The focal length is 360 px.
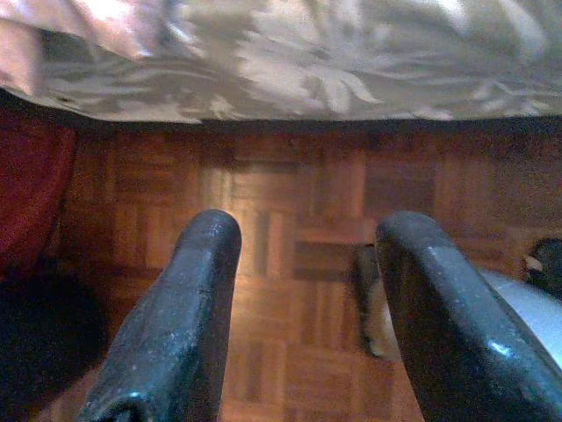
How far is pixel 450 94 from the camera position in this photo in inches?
14.92

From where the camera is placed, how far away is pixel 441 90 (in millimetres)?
371

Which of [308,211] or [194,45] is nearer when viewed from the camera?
[194,45]

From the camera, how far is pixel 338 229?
2.229 ft

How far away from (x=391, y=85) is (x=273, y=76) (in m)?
0.123

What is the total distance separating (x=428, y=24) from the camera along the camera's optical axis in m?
0.277

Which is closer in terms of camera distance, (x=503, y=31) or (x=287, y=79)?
(x=503, y=31)

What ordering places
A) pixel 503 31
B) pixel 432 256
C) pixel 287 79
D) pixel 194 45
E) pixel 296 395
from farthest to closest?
pixel 296 395, pixel 287 79, pixel 194 45, pixel 503 31, pixel 432 256

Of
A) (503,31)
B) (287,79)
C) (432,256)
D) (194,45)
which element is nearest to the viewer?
(432,256)

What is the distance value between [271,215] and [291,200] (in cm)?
5.1

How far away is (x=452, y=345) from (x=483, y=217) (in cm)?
66.4

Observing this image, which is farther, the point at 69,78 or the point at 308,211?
the point at 308,211

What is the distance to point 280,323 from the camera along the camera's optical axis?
70.8cm

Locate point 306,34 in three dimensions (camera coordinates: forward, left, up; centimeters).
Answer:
(29.9, -2.1, 14.9)

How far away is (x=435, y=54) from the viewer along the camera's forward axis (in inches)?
12.28

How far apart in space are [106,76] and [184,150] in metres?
0.330

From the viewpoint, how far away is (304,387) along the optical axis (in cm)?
70.3

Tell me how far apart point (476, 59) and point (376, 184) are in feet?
1.184

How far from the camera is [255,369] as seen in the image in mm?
719

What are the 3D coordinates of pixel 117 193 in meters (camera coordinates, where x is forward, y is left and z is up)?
(0.762, 0.356, 0.035)

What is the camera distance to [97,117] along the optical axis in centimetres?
52.2

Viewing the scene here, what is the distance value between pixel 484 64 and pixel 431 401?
340 millimetres

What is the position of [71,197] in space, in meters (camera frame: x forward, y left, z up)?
(0.786, 0.470, 0.028)
